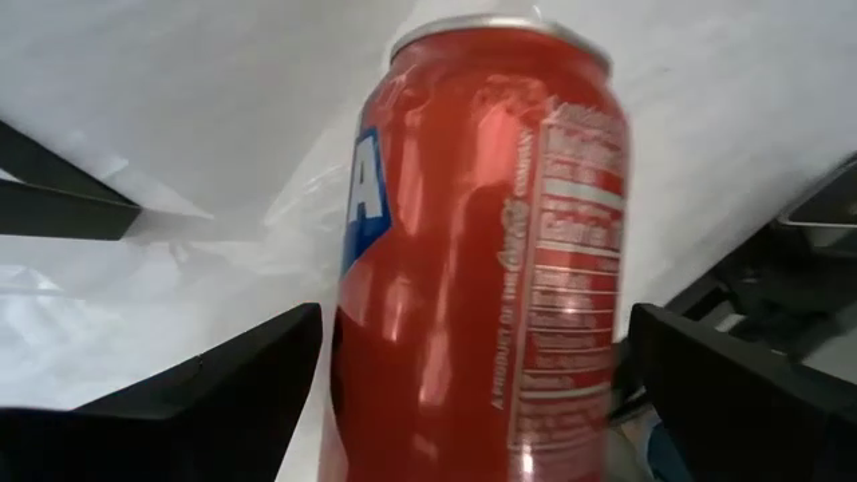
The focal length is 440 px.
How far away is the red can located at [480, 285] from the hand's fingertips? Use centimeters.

About 3.7 centimeters from the red can located at [480, 285].

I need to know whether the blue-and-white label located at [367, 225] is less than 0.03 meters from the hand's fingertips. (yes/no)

no

